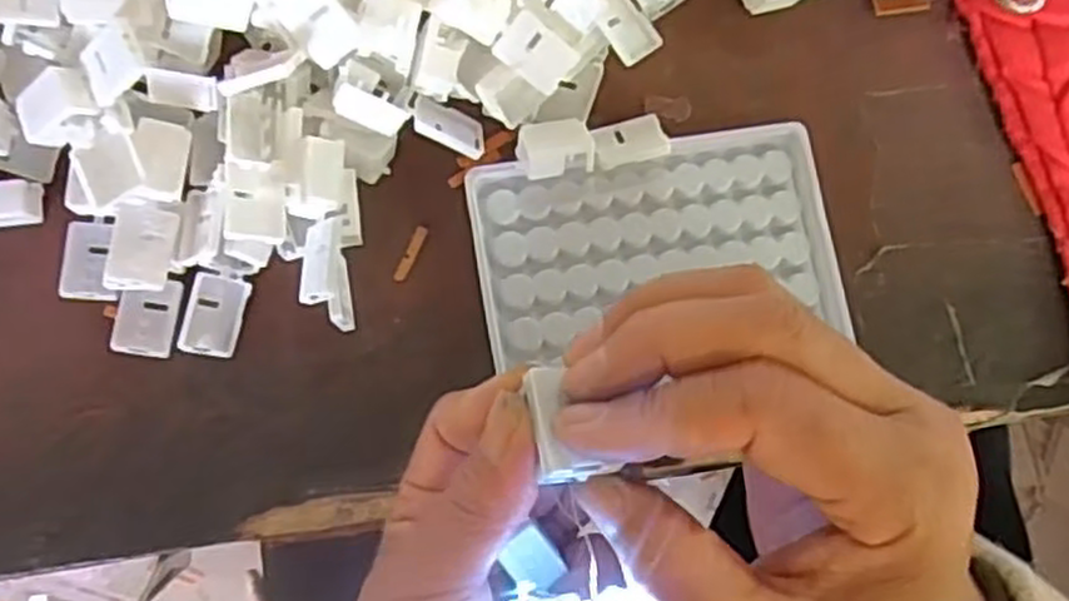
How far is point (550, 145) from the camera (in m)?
0.320
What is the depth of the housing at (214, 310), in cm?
31.2
